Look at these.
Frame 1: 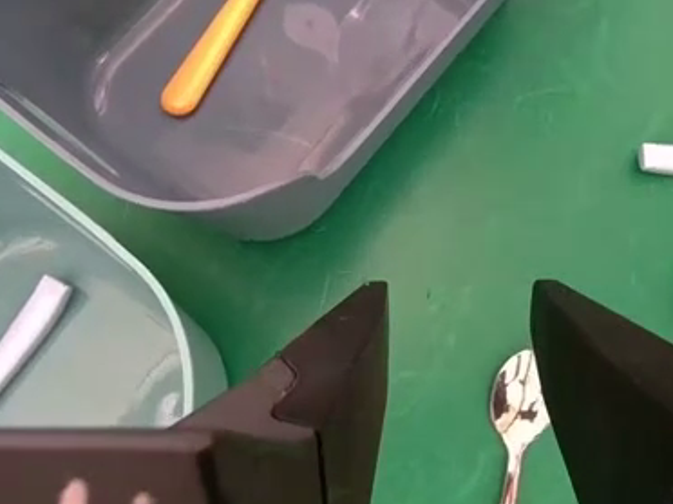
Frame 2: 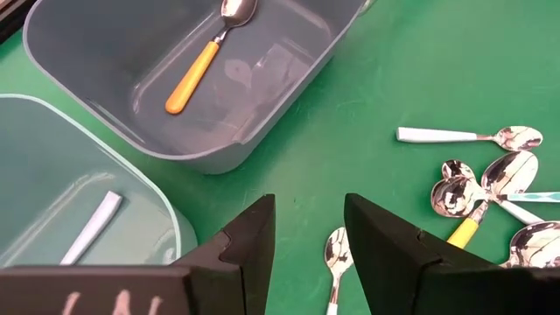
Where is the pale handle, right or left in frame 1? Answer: right
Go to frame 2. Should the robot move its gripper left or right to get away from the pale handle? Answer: left
